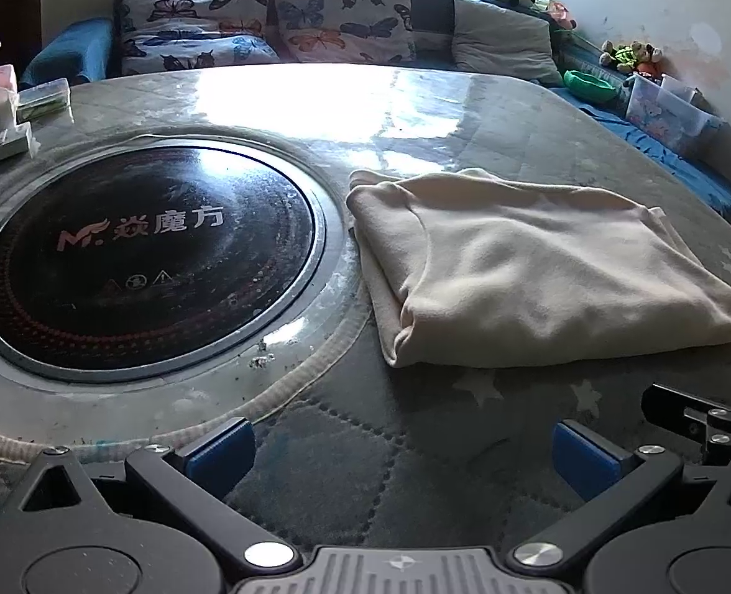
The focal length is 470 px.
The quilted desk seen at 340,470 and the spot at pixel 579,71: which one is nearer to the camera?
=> the quilted desk seen at 340,470
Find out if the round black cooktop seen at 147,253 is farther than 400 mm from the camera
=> no
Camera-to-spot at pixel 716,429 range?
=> 131 mm
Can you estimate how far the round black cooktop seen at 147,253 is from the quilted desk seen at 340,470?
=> 171 mm
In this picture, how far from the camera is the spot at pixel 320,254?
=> 264 mm
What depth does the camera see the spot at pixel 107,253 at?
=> 246 mm
